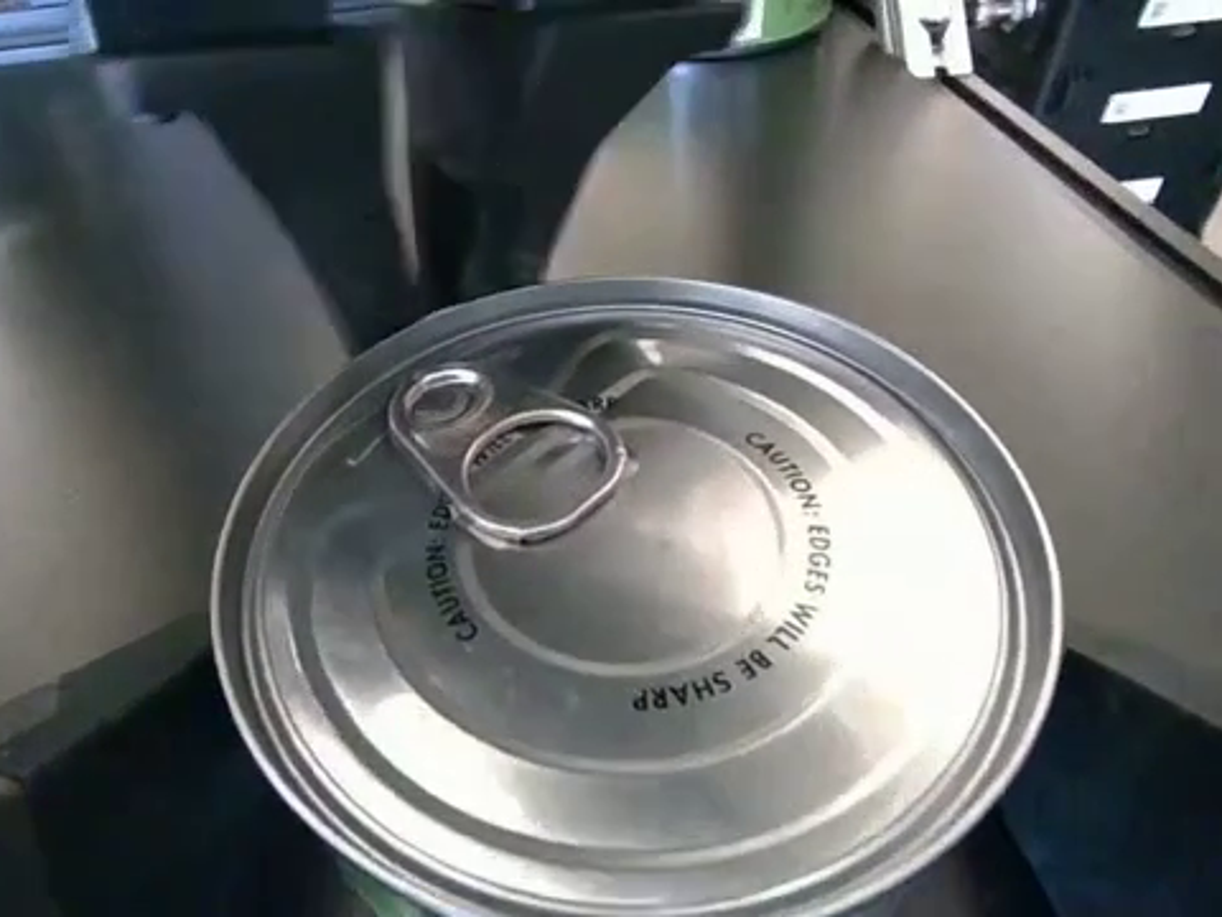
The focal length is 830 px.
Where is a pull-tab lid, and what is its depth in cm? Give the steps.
Position in the image: (632, 599)
Edge pixels: (212, 598), (1057, 598)
Size in the image = 1057 − 212 = 845 px
Physical size ≈ 7.9 cm
Distance from the camera = focal length × physical size / size in the image = 830 × 7.9 / 845 = 7.8 cm
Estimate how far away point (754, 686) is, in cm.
7.4
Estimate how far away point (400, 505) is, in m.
0.086
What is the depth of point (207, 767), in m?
0.081
